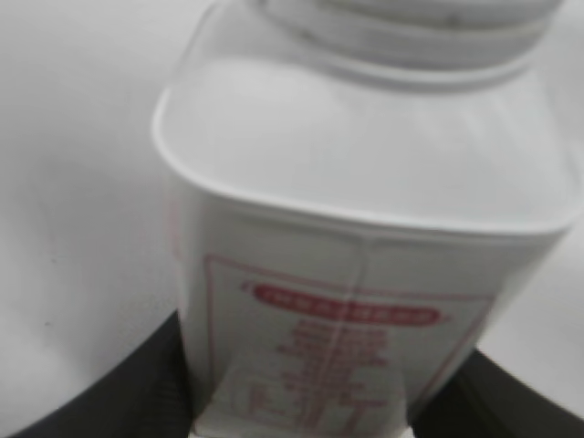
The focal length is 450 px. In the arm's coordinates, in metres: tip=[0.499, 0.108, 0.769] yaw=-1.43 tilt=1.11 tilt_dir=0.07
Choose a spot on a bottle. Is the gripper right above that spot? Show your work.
Bottle: pixel (374, 178)
Spot straight below the gripper: (297, 349)
Error right in the picture ≈ 0.030 m
Error up in the picture ≈ 0.072 m
Picture right, in the arm's axes = (cos(yaw), sin(yaw)) = (cos(-1.43), sin(-1.43)) = (0.140, -0.990)
Picture up, in the arm's axes = (-sin(yaw), cos(yaw)) = (0.990, 0.140)
Move = error right × picture right + error up × picture up = 0.030 × (0.140, -0.990) + 0.072 × (0.990, 0.140) = (0.075, -0.020) m
Target = tip + move = (0.499, 0.108) + (0.075, -0.020) = (0.574, 0.088) m
Distance to move = √(0.075² + (-0.020)²) = 0.078 m
Lined up (within 0.02 m)? 0.078 ≥ 0.02, so no
